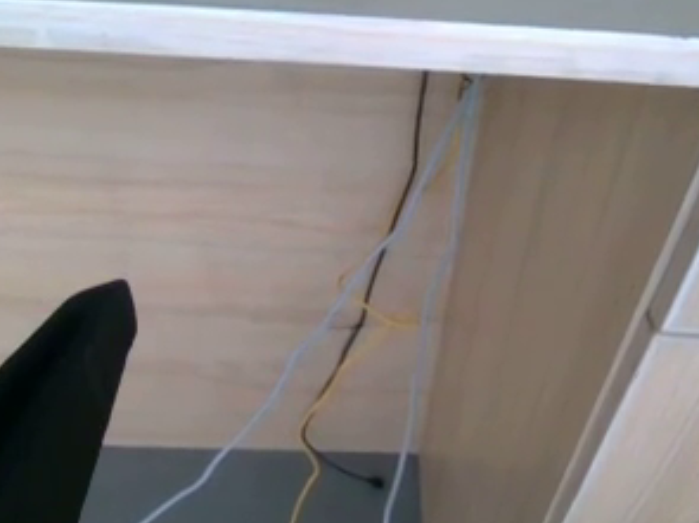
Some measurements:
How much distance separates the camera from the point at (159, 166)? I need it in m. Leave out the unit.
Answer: 0.932
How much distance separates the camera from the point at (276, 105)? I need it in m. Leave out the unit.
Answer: 0.871
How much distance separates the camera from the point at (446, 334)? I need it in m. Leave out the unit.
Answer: 1.005
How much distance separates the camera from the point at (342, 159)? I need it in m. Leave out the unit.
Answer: 0.909
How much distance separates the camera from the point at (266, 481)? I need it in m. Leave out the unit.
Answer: 1.228
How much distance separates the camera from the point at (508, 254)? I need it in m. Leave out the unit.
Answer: 0.695
